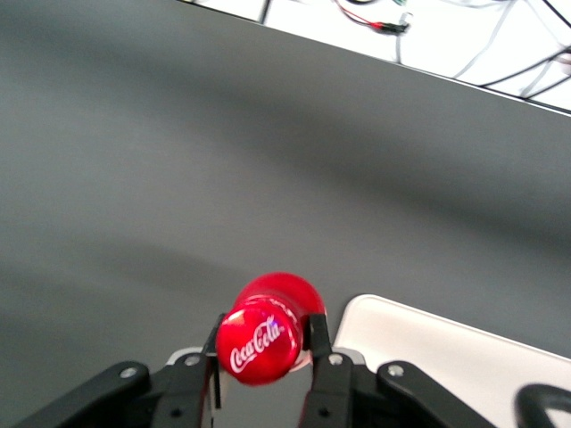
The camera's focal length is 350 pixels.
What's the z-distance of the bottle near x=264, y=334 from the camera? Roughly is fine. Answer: 11 centimeters.
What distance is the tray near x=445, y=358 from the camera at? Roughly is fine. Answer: 52 centimeters.
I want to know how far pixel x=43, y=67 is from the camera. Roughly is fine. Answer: 54 centimeters.
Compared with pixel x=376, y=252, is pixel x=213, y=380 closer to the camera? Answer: Yes.
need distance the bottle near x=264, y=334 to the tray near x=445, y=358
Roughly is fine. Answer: 50 centimeters.
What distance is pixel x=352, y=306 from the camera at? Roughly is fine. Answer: 52 centimeters.
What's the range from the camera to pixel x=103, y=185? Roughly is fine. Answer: 53 centimeters.
